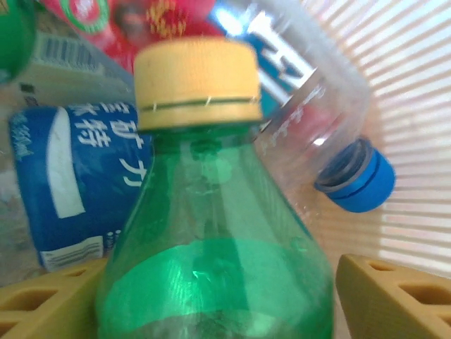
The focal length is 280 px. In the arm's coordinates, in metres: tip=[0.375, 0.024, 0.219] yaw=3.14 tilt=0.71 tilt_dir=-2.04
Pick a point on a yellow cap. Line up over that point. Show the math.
Yellow cap: pixel (198, 81)
Spot straight below the gripper: (225, 268)
Offset right in the picture ≈ -0.019 m
Offset up in the picture ≈ 0.049 m
Picture right, in the arm's axes = (cos(yaw), sin(yaw)) = (cos(3.14), sin(3.14)) = (-1.000, 0.002)
Picture up, in the arm's axes = (-sin(yaw), cos(yaw)) = (-0.002, -1.000)
Move = offset right × picture right + offset up × picture up = -0.019 × (-1.000, 0.002) + 0.049 × (-0.002, -1.000) = (0.019, -0.049) m
Target = tip + move = (0.375, 0.024) + (0.019, -0.049) = (0.394, -0.025) m
Length of the move = √(0.019² + (-0.049)²) = 0.053 m
Lined up already (within 0.02 m)? 0.053 ≥ 0.02, so no
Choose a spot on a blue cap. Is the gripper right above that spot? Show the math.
Blue cap: pixel (356, 183)
Spot straight below the gripper: (225, 268)
Offset right in the picture ≈ 0.062 m
Offset up in the picture ≈ 0.031 m
Picture right, in the arm's axes = (cos(yaw), sin(yaw)) = (cos(3.14), sin(3.14)) = (-1.000, 0.002)
Picture up, in the arm's axes = (-sin(yaw), cos(yaw)) = (-0.002, -1.000)
Move = offset right × picture right + offset up × picture up = 0.062 × (-1.000, 0.002) + 0.031 × (-0.002, -1.000) = (-0.062, -0.031) m
Target = tip + move = (0.375, 0.024) + (-0.062, -0.031) = (0.313, -0.007) m
Length of the move = √((-0.062)² + (-0.031)²) = 0.069 m
Lined up (within 0.02 m)? 0.069 ≥ 0.02, so no
